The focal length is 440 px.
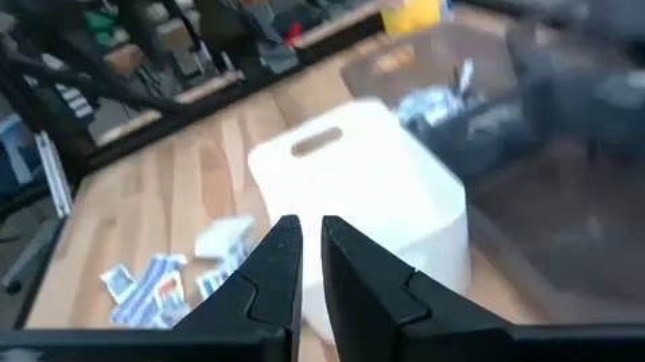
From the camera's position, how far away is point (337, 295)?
9.4 centimetres

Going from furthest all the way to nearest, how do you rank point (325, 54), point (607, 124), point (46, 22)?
point (325, 54) > point (607, 124) > point (46, 22)

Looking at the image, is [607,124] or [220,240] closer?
[607,124]

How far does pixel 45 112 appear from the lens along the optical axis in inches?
27.62

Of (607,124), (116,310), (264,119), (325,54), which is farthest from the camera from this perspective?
(325,54)

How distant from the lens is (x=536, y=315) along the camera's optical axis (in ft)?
0.991

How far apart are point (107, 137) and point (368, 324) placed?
0.891m

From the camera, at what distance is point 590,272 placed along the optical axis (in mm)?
313

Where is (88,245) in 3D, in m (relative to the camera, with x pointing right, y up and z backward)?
(-0.319, -0.088, -0.570)

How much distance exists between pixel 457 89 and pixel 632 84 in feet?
0.578

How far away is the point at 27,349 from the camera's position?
0.105 ft

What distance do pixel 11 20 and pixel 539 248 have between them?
40.3 centimetres

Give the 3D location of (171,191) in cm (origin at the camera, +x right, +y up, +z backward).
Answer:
(-21.5, -1.5, -60.6)

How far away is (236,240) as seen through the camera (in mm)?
463

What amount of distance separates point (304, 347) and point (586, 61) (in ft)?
1.356

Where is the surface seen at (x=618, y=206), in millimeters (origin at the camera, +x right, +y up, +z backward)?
(217, -18, -345)

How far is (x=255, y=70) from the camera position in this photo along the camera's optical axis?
783mm

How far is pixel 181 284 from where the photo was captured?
43.8 centimetres

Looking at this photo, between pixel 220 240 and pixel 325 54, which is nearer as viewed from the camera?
pixel 220 240

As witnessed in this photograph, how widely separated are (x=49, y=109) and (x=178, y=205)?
0.347 meters

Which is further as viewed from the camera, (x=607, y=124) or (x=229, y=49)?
(x=229, y=49)

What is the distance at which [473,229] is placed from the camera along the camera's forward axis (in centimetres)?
36.6

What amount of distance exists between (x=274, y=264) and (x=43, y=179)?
0.887 metres
